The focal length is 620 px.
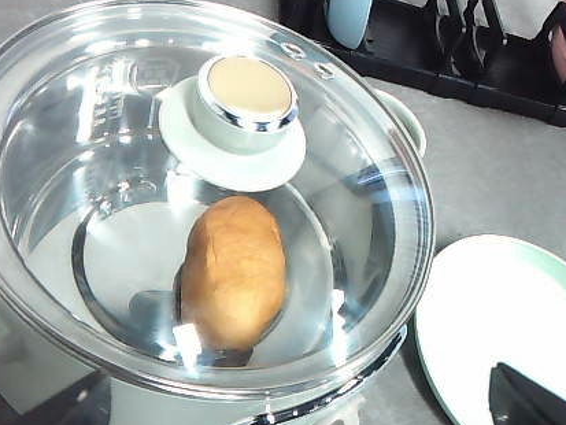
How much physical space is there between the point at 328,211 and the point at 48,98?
0.192 meters

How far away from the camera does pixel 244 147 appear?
0.279 m

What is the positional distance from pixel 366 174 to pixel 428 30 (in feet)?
1.181

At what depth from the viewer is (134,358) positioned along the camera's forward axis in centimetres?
25.5

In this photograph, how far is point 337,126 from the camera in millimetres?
394

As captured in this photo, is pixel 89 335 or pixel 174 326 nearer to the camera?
pixel 89 335

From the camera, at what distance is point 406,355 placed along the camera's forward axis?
0.463 metres

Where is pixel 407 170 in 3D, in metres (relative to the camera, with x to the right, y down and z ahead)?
(0.075, -0.025, 0.374)

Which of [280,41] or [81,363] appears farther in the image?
[280,41]

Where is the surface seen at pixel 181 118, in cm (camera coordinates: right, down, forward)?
(-4.6, -4.3, 28.8)

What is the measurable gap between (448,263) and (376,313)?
0.213 metres

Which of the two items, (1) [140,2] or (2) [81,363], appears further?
(1) [140,2]

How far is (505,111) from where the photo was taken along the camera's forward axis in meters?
0.677

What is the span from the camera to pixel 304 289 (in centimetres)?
40.8

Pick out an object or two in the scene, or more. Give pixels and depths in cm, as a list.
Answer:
- potato (233, 272): 33.1 cm

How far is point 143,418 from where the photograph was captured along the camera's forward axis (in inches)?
10.68

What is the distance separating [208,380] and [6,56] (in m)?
0.189

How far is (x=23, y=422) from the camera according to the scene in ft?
0.324
